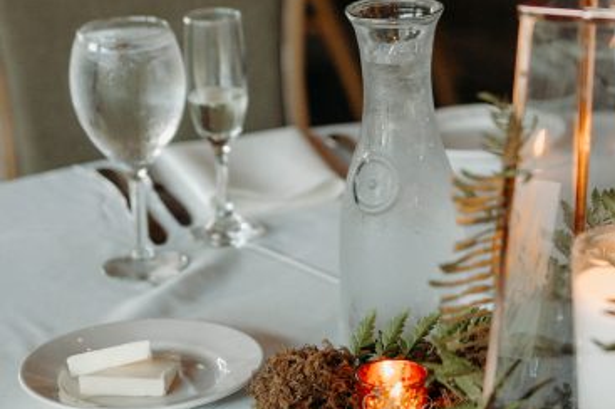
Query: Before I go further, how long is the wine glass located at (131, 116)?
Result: 0.20m
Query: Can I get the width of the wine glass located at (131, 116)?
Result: 0.08m
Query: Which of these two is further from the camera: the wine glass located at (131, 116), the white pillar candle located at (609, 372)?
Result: the wine glass
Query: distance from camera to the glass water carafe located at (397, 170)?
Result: 2.04m
